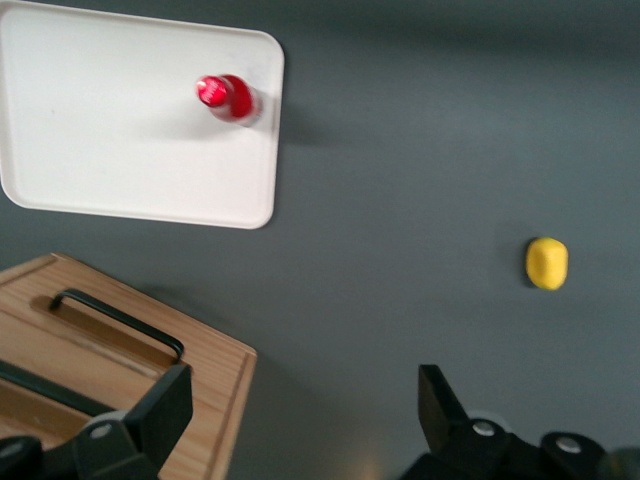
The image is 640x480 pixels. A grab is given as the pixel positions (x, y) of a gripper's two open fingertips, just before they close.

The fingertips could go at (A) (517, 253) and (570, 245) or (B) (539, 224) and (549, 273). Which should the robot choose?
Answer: A

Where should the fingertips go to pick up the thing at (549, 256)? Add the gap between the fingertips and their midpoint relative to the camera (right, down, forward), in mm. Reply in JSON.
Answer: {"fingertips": [[518, 273], [568, 249]], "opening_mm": 84, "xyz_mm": [337, 33, 591]}

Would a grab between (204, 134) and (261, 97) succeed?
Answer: No

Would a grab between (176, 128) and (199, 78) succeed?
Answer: No

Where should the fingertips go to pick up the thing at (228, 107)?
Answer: [[214, 123], [237, 73]]

